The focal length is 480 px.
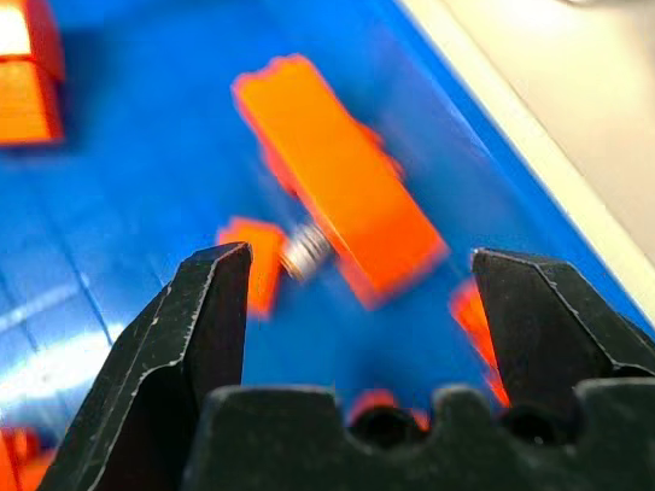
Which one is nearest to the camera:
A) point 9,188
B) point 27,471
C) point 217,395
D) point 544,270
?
point 217,395

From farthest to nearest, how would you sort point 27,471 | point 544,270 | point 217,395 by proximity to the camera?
point 27,471 → point 544,270 → point 217,395

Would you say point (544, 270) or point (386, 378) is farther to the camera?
point (386, 378)

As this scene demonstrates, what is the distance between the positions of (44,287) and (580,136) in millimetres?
242

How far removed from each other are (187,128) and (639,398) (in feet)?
0.602

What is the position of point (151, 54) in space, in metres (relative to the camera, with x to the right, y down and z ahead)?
(-0.078, -0.084, 0.210)

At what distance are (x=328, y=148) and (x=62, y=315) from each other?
0.112 meters

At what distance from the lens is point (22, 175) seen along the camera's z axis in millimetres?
183

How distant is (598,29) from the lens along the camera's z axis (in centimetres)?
25.2

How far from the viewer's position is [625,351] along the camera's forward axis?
6.3 cm

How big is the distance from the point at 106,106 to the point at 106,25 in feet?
0.142

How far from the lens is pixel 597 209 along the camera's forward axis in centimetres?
21.6

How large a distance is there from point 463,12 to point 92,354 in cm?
23.7

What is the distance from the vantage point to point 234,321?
0.090 meters

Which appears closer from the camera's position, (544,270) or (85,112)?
(544,270)

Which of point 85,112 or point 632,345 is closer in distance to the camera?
point 632,345

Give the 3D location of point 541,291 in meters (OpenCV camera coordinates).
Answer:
(0.035, 0.008, 0.078)

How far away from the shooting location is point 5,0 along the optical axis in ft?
0.550

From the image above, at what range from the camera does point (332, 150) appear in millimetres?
167

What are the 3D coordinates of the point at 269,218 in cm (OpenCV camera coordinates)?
(-2.3, -1.0, 18.6)

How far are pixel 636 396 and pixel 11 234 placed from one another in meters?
0.197

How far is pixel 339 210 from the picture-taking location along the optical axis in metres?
0.159

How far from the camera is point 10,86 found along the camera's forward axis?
0.552 ft
